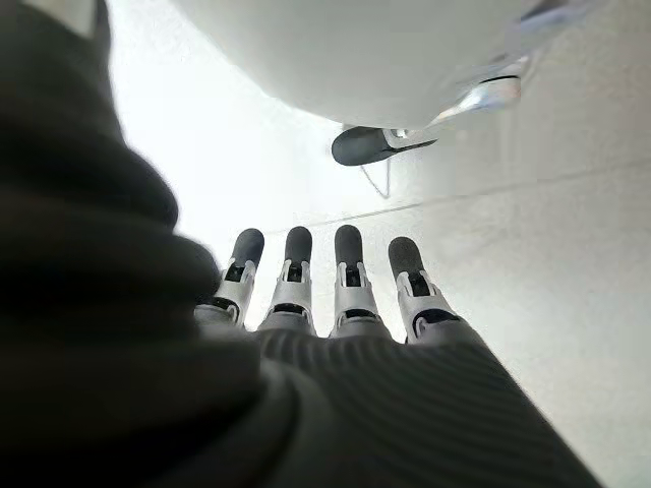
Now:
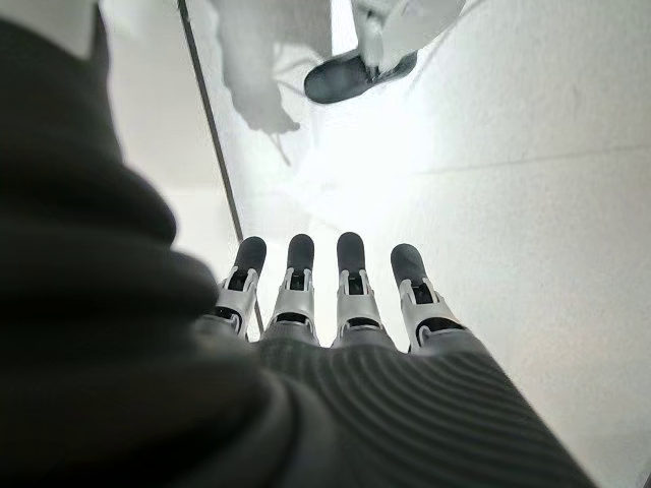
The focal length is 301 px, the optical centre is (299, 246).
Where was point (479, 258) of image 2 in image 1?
[465, 243]
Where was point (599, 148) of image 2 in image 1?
[540, 88]
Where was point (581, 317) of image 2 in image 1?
[631, 276]
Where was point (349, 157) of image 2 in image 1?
[295, 188]
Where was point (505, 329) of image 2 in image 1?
[539, 316]
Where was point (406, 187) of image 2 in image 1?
[356, 197]
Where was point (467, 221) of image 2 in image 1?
[431, 208]
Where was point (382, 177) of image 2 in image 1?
[331, 195]
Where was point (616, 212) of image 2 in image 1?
[602, 143]
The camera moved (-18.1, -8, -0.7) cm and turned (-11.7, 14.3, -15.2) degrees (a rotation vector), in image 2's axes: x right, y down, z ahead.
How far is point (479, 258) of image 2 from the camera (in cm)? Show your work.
In image 1: (465, 243)
Lens distortion: small
With the camera's turn undone = (465, 243) rotated by (11.7, -14.3, 15.2) degrees = (382, 215)
Shift in x = 382 − 479 = -97 px
Pixels from centre = 382 − 299 = 83 px
Depth = (focal length × move right − pixels from centre × move ahead) ÷ shift = (301 × (-18.1) − 83 × (-0.7)) ÷ (-97) = (-5448.1 − (-58.1)) ÷ (-97) = -5390 ÷ (-97) = 55.6 cm
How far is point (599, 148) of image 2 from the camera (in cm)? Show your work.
In image 1: (540, 88)
Lens distortion: small
With the camera's turn undone = (540, 88) rotated by (11.7, -14.3, 15.2) degrees = (489, 95)
Shift in x = 489 − 599 = -110 px
Pixels from centre = 489 − 299 = 190 px
Depth = (focal length × move right − pixels from centre × move ahead) ÷ shift = (301 × (-18.1) − 190 × (-0.7)) ÷ (-110) = (-5448.1 − (-133)) ÷ (-110) = -5315.1 ÷ (-110) = 48.3 cm
